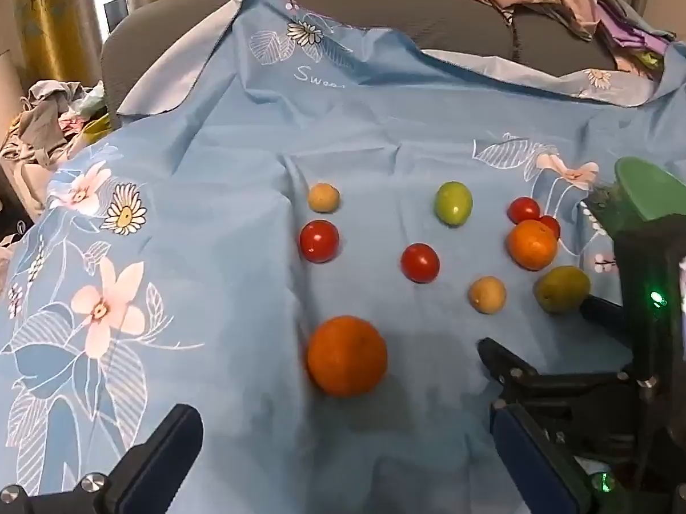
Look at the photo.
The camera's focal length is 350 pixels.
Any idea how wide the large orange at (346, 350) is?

1.7 inches.

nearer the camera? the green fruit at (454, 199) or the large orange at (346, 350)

The large orange.

